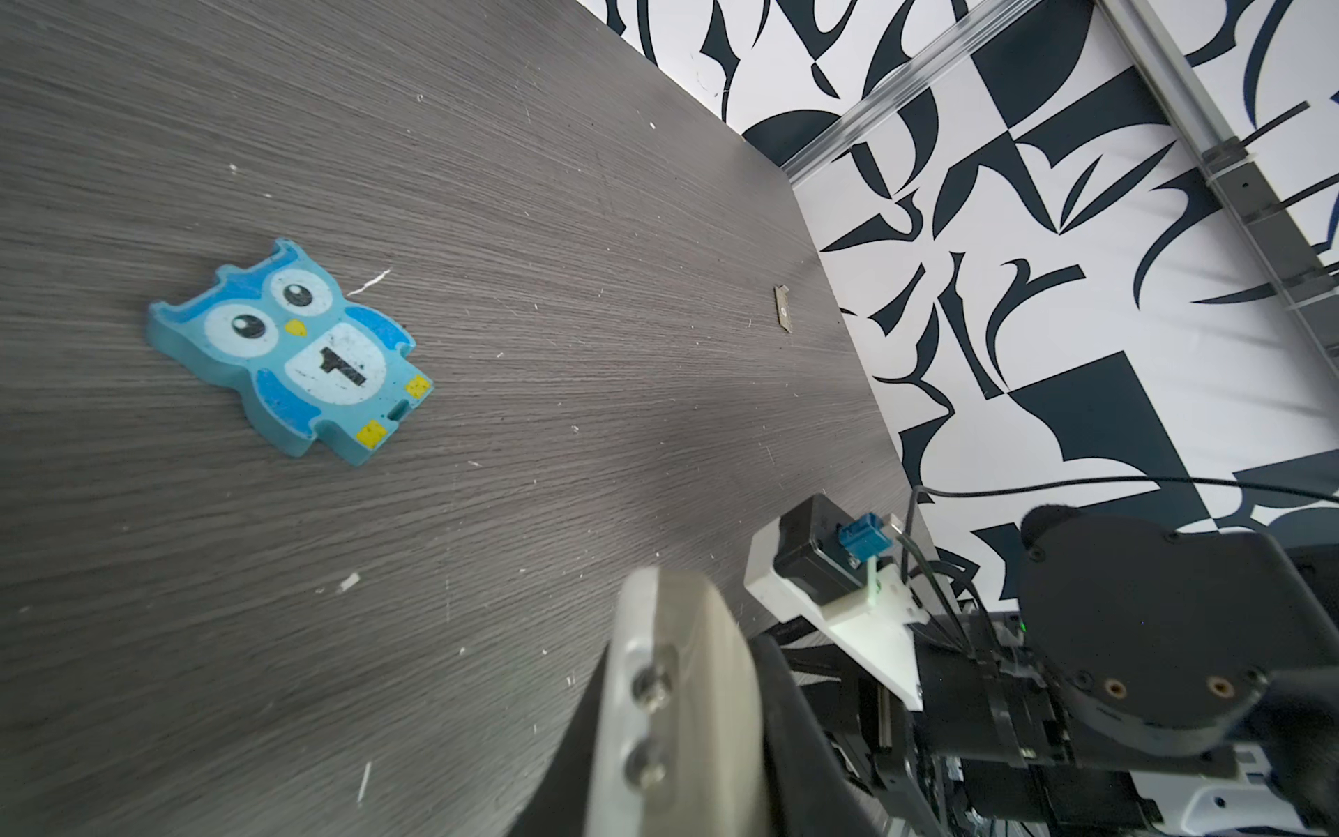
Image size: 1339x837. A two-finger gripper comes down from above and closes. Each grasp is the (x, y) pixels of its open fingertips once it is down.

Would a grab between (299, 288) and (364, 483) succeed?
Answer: No

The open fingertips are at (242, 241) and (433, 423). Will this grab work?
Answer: Yes

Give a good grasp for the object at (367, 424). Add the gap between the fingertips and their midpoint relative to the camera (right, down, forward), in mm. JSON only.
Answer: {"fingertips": [[209, 446], [384, 309]], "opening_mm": 77, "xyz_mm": [-139, -11, 172]}

